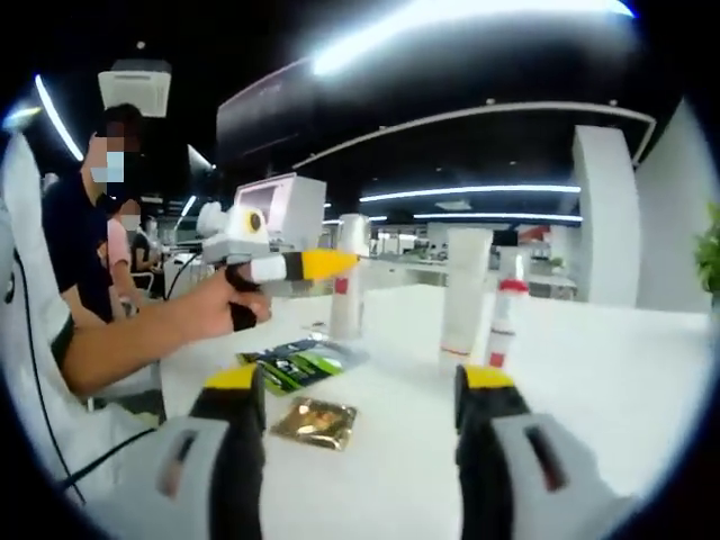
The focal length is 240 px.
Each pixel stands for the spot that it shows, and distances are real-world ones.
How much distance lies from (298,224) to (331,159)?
1523mm

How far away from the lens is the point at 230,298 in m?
0.235

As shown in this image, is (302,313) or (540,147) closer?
(302,313)

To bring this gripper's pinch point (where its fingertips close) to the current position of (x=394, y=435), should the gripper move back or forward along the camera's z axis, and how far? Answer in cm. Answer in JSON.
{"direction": "forward", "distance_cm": 3.4}

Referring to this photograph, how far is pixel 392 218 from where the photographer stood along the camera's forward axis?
5729mm

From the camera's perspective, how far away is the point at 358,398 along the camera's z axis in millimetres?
219

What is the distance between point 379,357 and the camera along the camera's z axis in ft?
1.067

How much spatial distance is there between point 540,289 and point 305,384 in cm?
269.7

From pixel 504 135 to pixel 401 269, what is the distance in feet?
7.835

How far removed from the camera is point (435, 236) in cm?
550.7

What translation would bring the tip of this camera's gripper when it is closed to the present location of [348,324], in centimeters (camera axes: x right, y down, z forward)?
(-2.1, -0.1, 9.3)

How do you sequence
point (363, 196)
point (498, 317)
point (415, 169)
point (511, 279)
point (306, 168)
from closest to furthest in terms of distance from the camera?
point (498, 317) < point (511, 279) < point (415, 169) < point (306, 168) < point (363, 196)

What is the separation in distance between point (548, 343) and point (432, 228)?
5.478 meters

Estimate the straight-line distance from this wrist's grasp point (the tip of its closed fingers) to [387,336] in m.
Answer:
0.298

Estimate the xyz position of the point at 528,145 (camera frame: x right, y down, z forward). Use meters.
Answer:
(2.433, -1.747, 2.416)

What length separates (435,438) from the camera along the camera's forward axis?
0.506 feet

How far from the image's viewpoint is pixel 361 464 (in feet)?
0.420

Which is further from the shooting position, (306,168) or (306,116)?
(306,168)

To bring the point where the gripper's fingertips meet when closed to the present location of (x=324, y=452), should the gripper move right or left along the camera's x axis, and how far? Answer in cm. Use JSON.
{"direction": "left", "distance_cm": 3.7}

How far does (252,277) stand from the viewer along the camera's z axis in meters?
0.202

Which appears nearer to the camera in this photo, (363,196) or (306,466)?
(306,466)

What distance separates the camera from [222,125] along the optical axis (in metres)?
0.836

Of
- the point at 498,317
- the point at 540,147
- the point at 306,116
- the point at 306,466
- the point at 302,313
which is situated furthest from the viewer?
the point at 540,147

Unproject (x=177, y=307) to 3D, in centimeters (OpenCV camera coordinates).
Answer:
(-20.1, 4.5, 20.3)

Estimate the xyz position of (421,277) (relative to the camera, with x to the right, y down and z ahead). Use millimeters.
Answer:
(810, 131, 3001)

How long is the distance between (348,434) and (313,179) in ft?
17.494

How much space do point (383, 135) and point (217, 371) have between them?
142.68 inches
